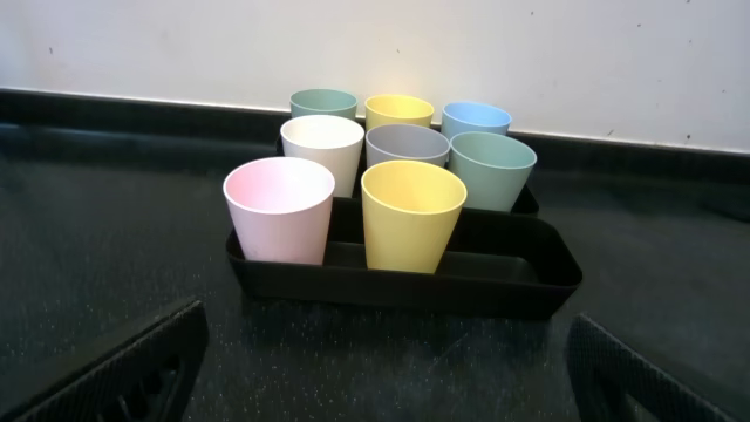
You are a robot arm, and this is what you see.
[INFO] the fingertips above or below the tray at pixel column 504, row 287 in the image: below
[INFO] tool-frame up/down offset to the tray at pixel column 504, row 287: 3.8in down
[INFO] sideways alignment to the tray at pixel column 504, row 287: 3.5in to the right
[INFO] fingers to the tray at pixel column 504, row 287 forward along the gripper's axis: 6.1in
